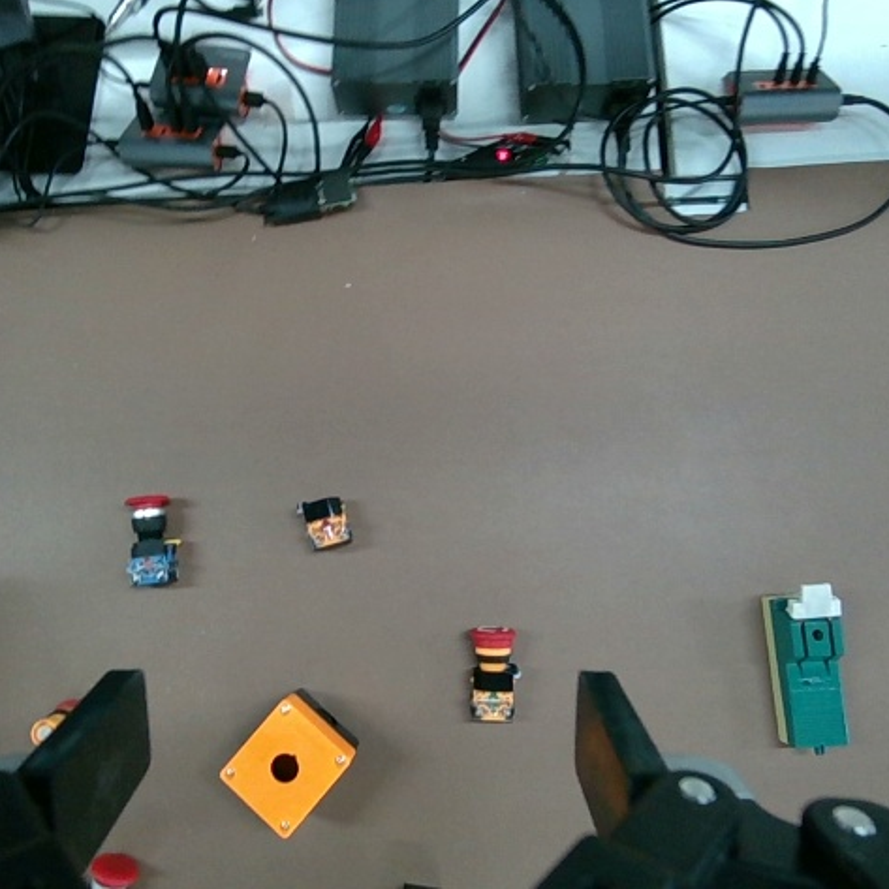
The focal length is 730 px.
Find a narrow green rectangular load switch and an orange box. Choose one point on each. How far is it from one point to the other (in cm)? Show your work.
Narrow green rectangular load switch: pixel (803, 624), depth ≈ 57.8 cm
Orange box: pixel (294, 758), depth ≈ 56.4 cm
Difference in the image plane ≈ 41.6 cm
Depth difference = 57.8 − 56.4 = 1.4 cm
Total distance = √(difference in the image plane² + depth difference²) = √(41.6² + 1.4²) = 41.6 cm
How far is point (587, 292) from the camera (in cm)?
67.9
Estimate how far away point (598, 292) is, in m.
0.679
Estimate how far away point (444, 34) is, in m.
0.672
